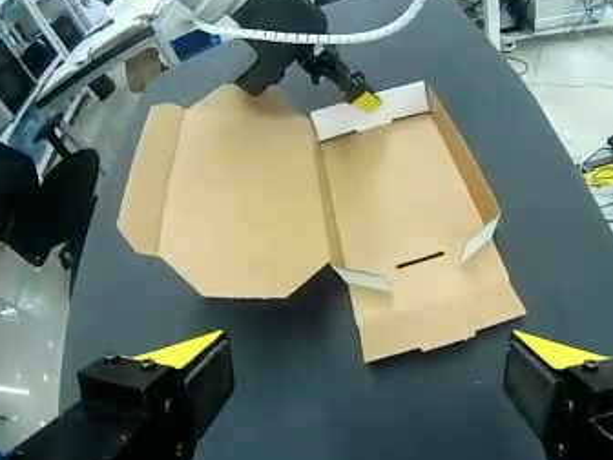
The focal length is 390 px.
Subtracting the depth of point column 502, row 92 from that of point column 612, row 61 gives 82.1cm.
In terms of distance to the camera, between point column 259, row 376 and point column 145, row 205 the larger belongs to point column 259, row 376.
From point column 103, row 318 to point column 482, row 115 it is 56.4cm.
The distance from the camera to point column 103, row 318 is 47.4cm.
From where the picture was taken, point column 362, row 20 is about 62.5cm away.
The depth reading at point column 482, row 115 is 41.1cm.
